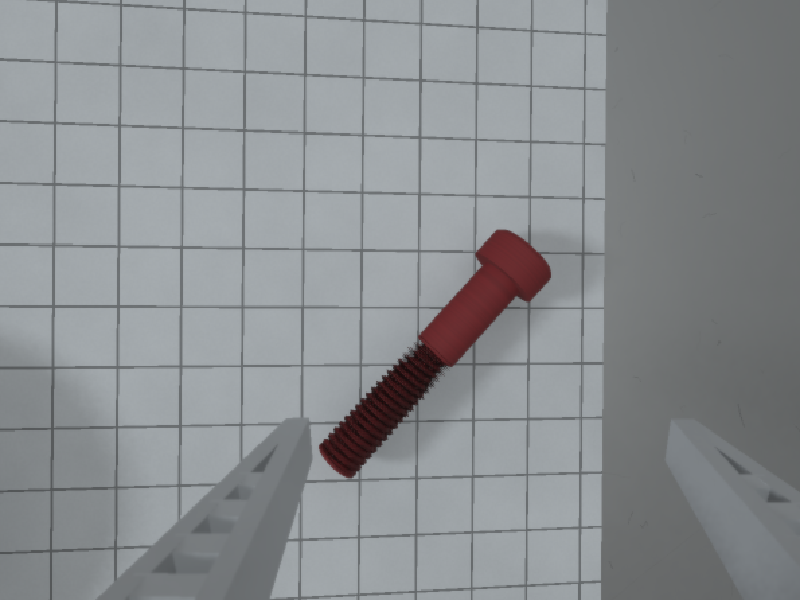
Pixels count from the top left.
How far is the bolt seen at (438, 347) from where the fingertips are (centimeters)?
7.1 cm
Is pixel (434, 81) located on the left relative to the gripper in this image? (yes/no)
Yes
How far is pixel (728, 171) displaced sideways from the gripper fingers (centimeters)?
Right by 10.1 cm
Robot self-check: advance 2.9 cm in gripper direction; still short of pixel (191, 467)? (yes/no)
Yes
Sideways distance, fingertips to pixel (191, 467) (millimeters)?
Left by 93 mm
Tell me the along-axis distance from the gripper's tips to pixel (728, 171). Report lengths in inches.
4.7 in
